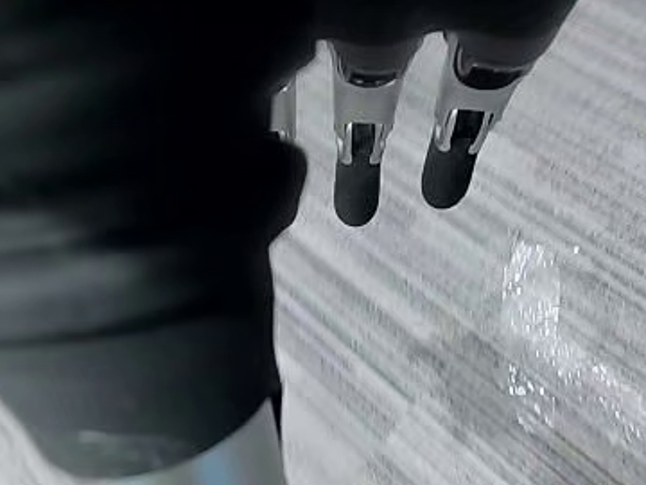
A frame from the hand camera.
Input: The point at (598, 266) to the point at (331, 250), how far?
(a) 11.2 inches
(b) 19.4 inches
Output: a
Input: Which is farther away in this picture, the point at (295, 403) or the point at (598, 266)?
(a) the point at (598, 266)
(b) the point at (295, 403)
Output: b
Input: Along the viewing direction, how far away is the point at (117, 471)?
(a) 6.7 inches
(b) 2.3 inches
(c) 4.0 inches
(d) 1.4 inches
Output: b
